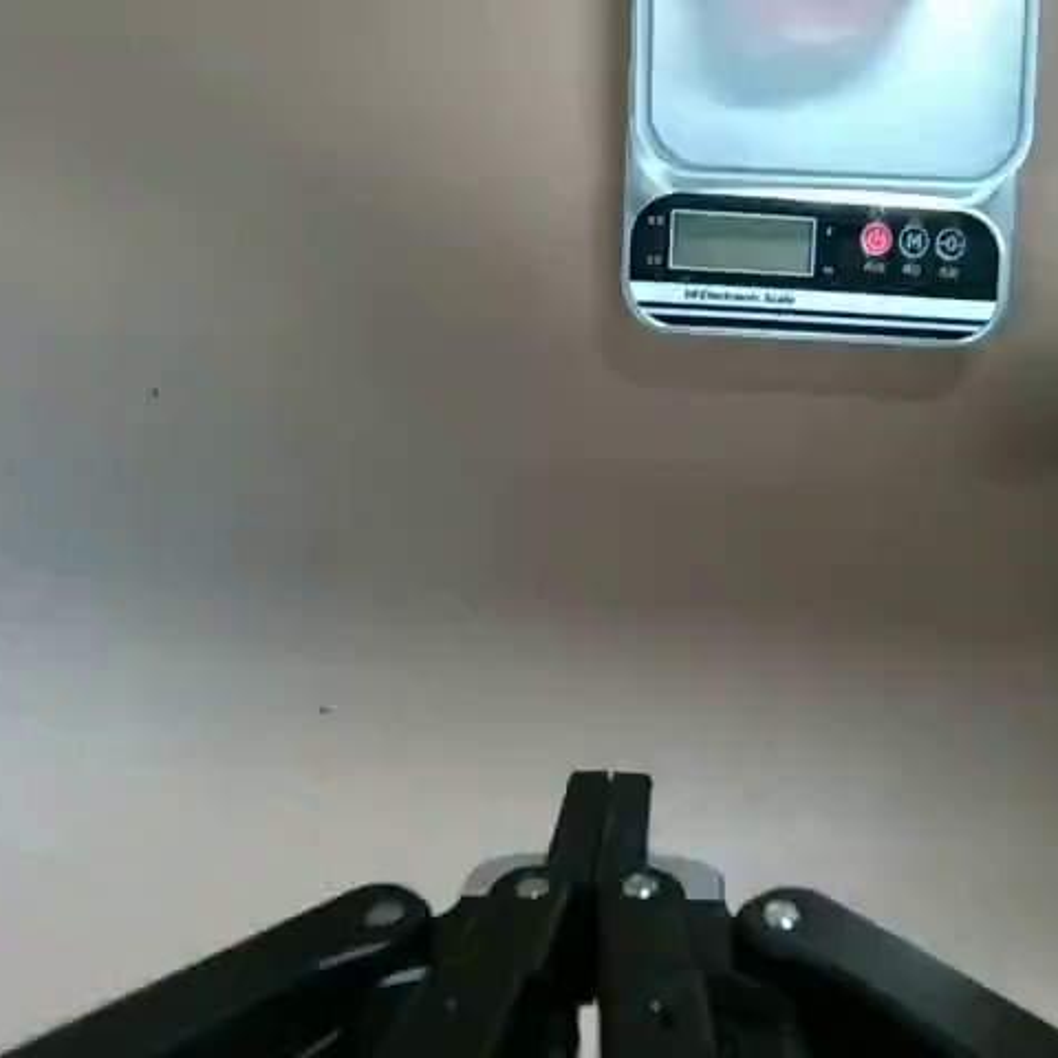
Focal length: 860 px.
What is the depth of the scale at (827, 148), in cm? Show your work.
Real size ~ 14.1 cm
Opposite edges: (629, 159), (1017, 174)
Apparent size = sqrt((1017 - 629)**2 + (174 - 159)**2) = 388 px
Distance = focal length * real size / apparent size = 860 * 14.1 / 388 = 31.3 cm
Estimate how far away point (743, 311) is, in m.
0.324
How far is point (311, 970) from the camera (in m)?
0.093
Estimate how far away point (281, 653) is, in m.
0.344
